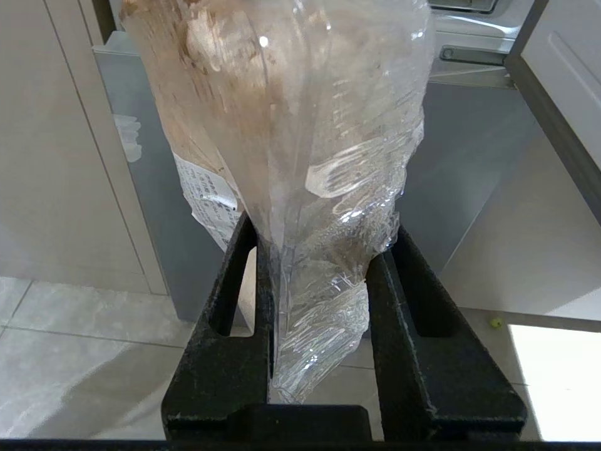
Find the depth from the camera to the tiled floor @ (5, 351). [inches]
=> 39.1 in
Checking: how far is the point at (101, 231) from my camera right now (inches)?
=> 36.6 in
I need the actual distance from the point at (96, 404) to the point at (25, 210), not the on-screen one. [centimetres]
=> 47.9 cm
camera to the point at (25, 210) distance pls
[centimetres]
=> 88.4 cm
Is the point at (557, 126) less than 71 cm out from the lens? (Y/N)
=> Y
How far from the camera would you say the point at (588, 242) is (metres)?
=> 0.849 m
